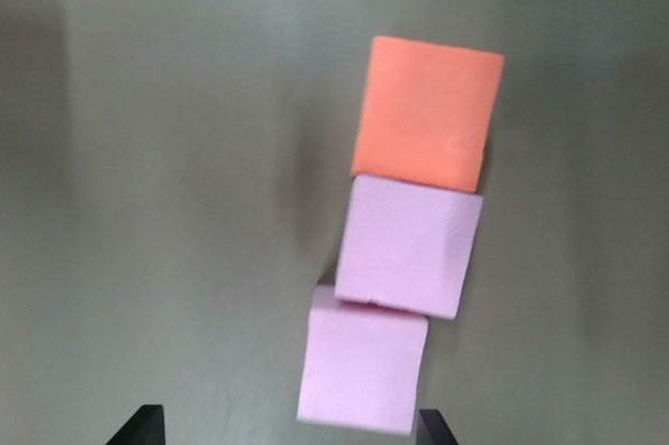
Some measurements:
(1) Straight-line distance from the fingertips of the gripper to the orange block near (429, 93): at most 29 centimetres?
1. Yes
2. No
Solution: 1.
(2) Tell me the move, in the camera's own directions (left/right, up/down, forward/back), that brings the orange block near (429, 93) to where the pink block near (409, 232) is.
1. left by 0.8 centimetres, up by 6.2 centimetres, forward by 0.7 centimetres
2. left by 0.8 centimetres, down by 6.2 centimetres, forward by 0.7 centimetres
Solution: 2.
